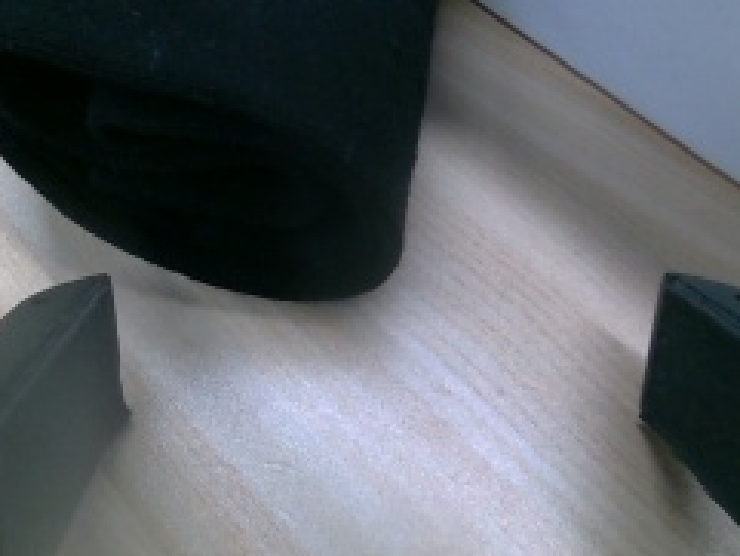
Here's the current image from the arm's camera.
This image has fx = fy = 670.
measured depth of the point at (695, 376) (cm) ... 8
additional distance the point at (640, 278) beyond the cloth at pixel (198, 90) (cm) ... 4
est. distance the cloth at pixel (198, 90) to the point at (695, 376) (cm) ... 7
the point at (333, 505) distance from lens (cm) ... 10
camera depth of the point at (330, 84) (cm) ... 9
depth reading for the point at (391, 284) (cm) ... 11
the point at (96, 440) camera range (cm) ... 9
